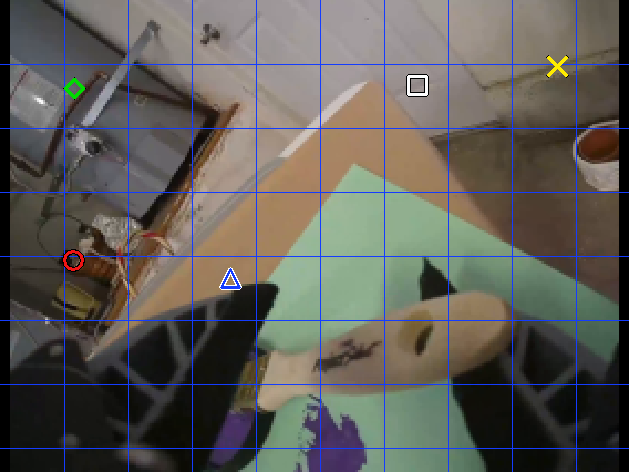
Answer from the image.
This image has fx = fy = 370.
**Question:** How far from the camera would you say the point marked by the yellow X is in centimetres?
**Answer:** 79.2

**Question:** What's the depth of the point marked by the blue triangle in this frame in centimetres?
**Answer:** 31.1

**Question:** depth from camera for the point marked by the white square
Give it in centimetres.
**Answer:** 113.9

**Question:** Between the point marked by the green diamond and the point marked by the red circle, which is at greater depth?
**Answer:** point marked by the red circle

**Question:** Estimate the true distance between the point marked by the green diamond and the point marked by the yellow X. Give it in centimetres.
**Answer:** 167.0

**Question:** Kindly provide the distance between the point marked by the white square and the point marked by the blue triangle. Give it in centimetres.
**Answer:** 106.2

